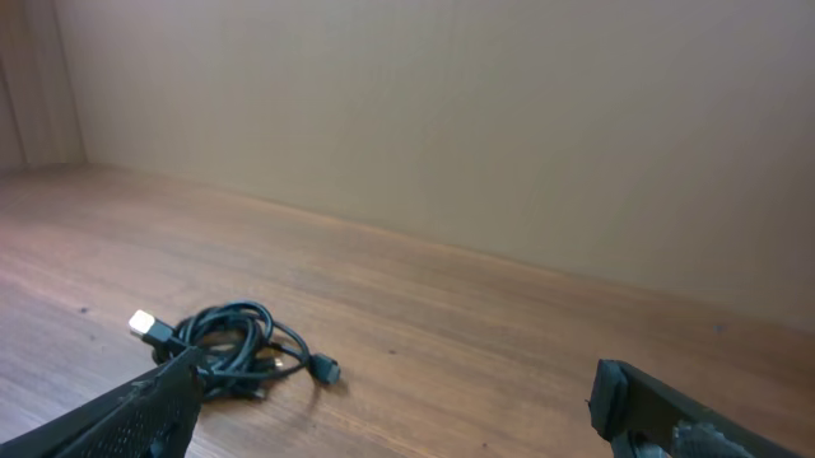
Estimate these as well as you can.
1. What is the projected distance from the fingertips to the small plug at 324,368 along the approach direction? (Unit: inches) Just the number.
8.0
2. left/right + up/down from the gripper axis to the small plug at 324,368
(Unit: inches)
left: 2.8 / down: 7.4
